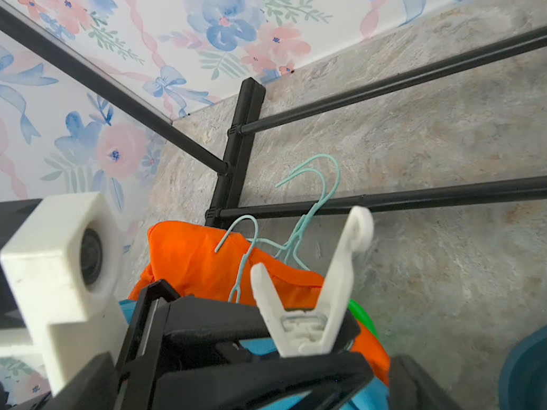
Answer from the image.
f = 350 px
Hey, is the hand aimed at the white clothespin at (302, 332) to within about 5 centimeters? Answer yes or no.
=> yes
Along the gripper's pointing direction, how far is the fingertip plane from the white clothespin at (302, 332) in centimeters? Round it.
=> 3
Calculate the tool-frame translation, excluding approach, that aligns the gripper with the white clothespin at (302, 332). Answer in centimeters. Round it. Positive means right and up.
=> 2, -2
